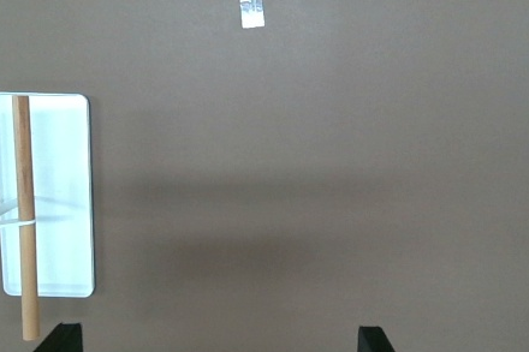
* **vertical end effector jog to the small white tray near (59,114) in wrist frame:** up: 3.2 in
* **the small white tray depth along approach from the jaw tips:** 14.4 in
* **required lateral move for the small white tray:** left
